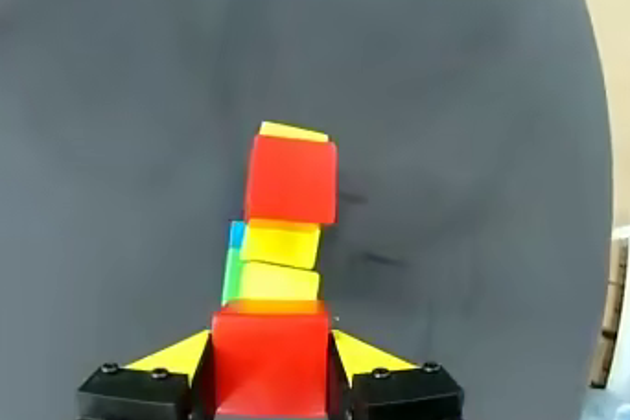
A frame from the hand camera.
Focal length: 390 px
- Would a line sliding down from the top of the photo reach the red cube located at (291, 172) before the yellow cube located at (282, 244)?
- Yes
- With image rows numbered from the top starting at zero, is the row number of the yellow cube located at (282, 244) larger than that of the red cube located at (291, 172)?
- Yes
